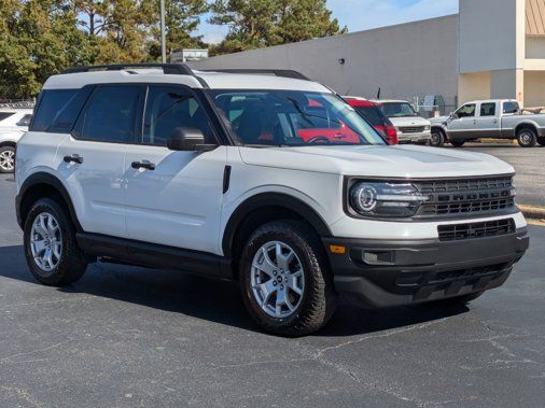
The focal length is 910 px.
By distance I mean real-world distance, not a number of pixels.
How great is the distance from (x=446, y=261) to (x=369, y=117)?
13.9 metres

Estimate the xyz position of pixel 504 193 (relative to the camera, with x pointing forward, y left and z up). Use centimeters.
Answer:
(658, -168, 8)

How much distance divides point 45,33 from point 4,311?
55992 millimetres

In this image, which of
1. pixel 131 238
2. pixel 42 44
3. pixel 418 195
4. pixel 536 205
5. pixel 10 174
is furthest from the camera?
pixel 42 44

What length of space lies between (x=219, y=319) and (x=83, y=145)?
2.14 meters

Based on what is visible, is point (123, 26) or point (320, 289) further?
point (123, 26)

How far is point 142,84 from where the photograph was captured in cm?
778

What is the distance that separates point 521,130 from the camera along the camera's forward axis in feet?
109

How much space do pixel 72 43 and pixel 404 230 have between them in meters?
60.4

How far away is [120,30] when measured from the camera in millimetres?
70218

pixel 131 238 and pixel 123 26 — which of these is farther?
pixel 123 26

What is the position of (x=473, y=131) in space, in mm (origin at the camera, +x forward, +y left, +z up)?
(34754, -7672, 2756)

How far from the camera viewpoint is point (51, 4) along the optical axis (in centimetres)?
6446

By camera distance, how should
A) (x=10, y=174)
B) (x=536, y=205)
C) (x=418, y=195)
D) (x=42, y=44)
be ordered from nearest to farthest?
(x=418, y=195)
(x=536, y=205)
(x=10, y=174)
(x=42, y=44)

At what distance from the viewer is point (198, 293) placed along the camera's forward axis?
27.0 feet

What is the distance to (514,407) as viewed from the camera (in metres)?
5.00

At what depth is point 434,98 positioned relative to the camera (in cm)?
4265

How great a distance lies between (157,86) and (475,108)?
2873 centimetres

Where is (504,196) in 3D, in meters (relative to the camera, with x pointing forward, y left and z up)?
(6.58, -1.68, 0.05)

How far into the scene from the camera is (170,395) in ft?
17.4

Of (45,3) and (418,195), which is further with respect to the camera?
(45,3)

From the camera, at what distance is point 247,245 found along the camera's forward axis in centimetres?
664

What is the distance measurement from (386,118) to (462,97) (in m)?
23.7
